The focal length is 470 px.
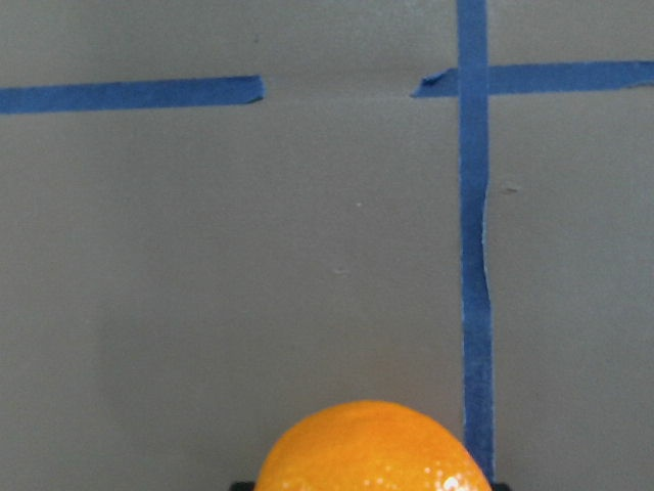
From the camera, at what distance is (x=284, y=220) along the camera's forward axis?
0.546ft

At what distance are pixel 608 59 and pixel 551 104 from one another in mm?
24

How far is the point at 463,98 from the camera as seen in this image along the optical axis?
0.533ft

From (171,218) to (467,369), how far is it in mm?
116

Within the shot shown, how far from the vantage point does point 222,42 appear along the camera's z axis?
0.557 ft

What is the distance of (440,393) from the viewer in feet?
0.528

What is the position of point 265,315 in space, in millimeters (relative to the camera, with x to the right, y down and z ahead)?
(-22, 25, 166)

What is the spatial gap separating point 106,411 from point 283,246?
0.088m

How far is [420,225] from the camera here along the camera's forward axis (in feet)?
0.534

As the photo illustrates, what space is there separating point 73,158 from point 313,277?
99mm

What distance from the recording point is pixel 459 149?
162mm

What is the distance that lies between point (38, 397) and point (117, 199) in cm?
7.8

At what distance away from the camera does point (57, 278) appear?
172mm

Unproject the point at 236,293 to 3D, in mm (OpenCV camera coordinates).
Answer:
(-32, 17, 167)

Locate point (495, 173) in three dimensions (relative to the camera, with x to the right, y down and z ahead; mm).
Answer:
(57, -24, 161)

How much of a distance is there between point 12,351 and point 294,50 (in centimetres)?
15.0

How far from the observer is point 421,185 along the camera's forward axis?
16.3 cm

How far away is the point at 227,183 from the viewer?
168mm
